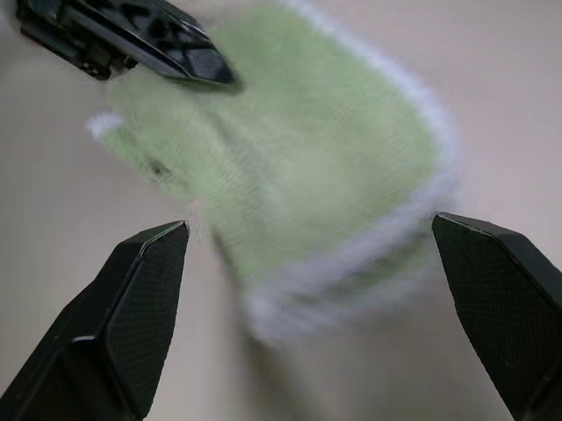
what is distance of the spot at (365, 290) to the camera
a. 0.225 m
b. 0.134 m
b. 0.134 m
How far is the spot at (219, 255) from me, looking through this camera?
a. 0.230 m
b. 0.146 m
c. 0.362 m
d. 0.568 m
b. 0.146 m
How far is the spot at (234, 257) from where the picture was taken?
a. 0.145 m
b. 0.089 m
a. 0.145 m
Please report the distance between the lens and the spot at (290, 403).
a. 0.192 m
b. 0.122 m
b. 0.122 m
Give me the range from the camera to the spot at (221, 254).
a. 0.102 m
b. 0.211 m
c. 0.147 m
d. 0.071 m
c. 0.147 m
